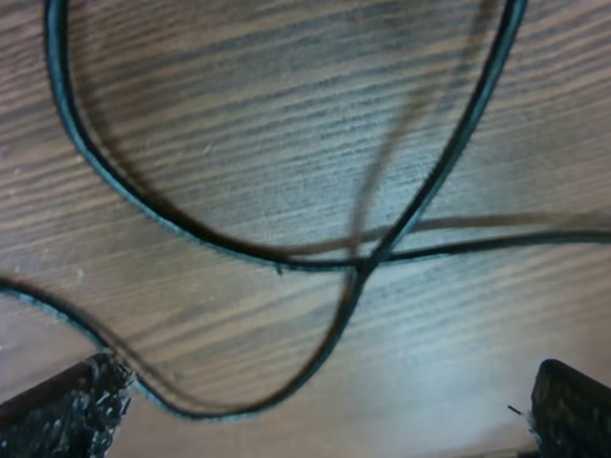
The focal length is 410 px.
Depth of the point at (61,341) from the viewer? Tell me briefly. It's about 18.8 centimetres away.
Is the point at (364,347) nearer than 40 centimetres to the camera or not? Yes
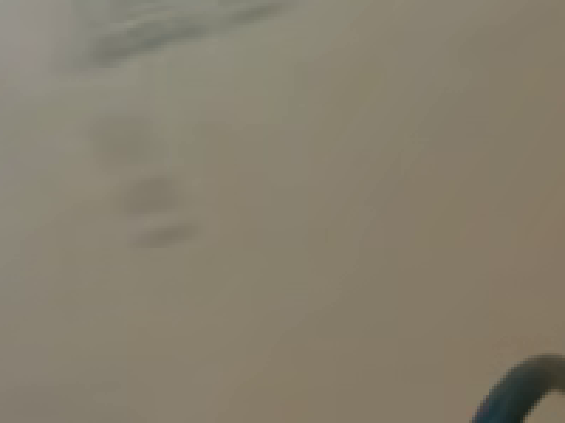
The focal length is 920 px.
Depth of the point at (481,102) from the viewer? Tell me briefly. It's about 49.9 centimetres away.
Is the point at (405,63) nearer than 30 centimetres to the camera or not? No
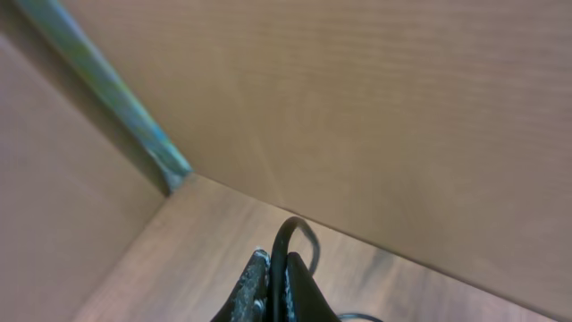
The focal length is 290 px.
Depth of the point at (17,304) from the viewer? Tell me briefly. It's about 37.6 centimetres away.
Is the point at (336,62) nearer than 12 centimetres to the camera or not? No
